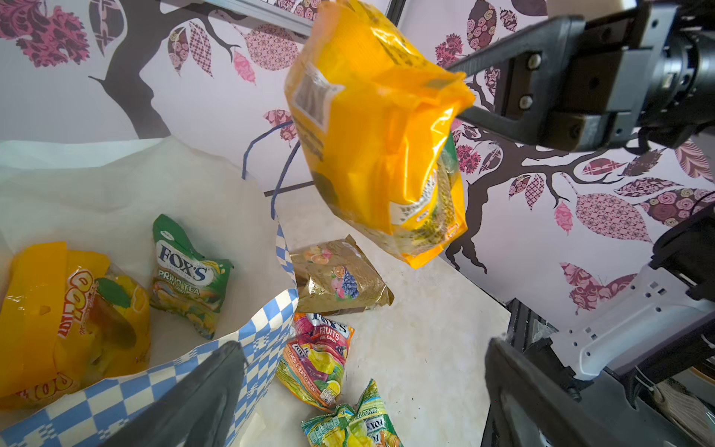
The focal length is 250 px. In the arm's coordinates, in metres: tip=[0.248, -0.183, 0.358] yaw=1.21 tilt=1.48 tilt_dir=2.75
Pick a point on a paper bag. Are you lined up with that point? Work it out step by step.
Paper bag: at (83, 194)
Where the gripper would land, going straight down: below the picture
Offset right in the picture ≈ -0.279 m
Offset up in the picture ≈ 0.196 m
Picture right, in the arm's axes = (cos(yaw), sin(yaw)) = (cos(1.21), sin(1.21)) = (0.353, 0.936)
Picture up, in the arm's axes = (-sin(yaw), cos(yaw)) = (-0.936, 0.353)
Move = offset right * picture right + offset up * picture up = -0.279 * (0.353, 0.936) + 0.196 * (-0.936, 0.353) = (-0.282, -0.192) m
Target = tip + move = (0.248, -0.183) + (-0.282, -0.192) = (-0.034, -0.375) m
Length of the move = sqrt((-0.282)^2 + (-0.192)^2) = 0.341 m
Lined up (within 0.02 m)? 0.341 >= 0.02, so no
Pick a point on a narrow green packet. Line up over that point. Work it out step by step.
Narrow green packet: at (190, 281)
Where the gripper would land, going straight down: below the picture
Offset right in the picture ≈ -0.177 m
Offset up in the picture ≈ 0.203 m
Picture right, in the arm's axes = (cos(yaw), sin(yaw)) = (cos(1.21), sin(1.21)) = (0.353, 0.936)
Picture up, in the arm's axes = (-sin(yaw), cos(yaw)) = (-0.936, 0.353)
Move = offset right * picture right + offset up * picture up = -0.177 * (0.353, 0.936) + 0.203 * (-0.936, 0.353) = (-0.252, -0.094) m
Target = tip + move = (0.248, -0.183) + (-0.252, -0.094) = (-0.004, -0.277) m
Length of the move = sqrt((-0.252)^2 + (-0.094)^2) = 0.269 m
Lined up already (within 0.02 m)? 0.269 >= 0.02, so no
